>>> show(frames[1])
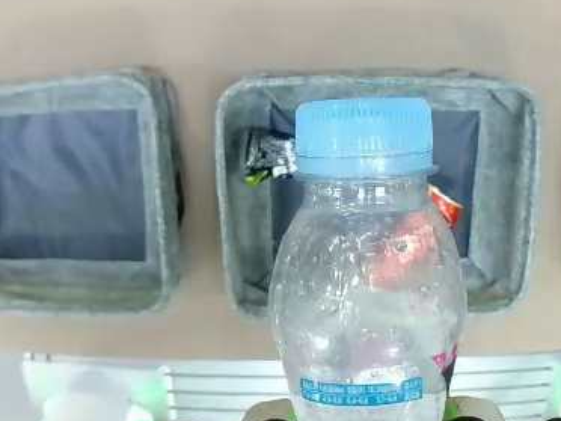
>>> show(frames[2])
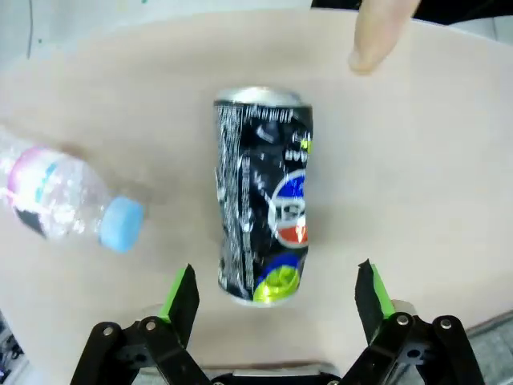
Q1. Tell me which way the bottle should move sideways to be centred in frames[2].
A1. right

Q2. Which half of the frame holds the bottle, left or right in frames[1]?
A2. right

